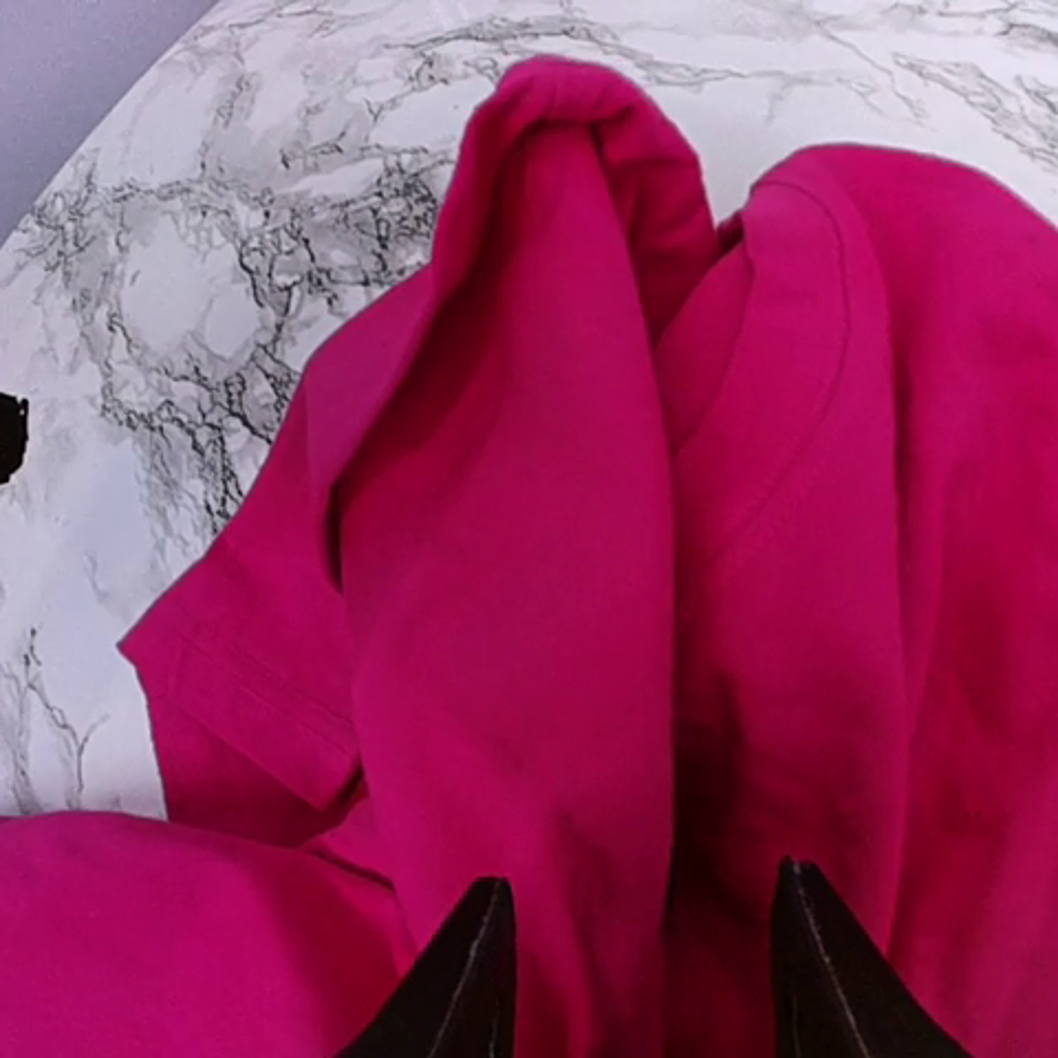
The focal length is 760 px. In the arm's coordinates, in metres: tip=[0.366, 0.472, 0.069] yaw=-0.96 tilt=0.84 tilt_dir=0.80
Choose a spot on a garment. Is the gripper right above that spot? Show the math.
Garment: at (999, 552)
Going straight down, the gripper lands at: (651, 897)
Gap right in the image ≈ 0.067 m
Gap up in the image ≈ 0.058 m
Image right, in the arm's axes = (cos(yaw), sin(yaw)) = (cos(-0.96), sin(-0.96)) = (0.574, -0.819)
Image up, in the arm's axes = (-sin(yaw), cos(yaw)) = (0.819, 0.574)
Move = gap right · image right + gap up · image up = 0.067 · (0.574, -0.819) + 0.058 · (0.819, 0.574) = (0.086, -0.022) m
New position = tip + move = (0.366, 0.472) + (0.086, -0.022) = (0.452, 0.450) m
Length of the move = √(0.086² + (-0.022)²) = 0.089 m
Lined up (within 0.02 m)? 0.089 ≥ 0.02, so no
